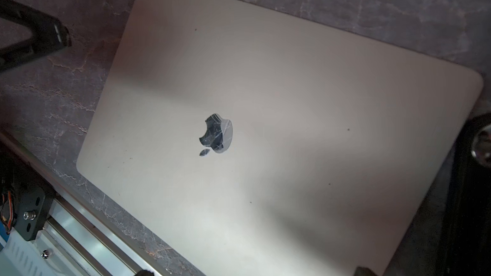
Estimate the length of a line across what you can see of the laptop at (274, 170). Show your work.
Actual size ≈ 31.0 cm
Opposite edges: (97, 106), (411, 220)
Size in the image = √((411 - 97)² + (220 - 106)²) = 334 px
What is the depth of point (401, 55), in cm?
14.8
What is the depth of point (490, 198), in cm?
12.7
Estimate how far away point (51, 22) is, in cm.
12.1
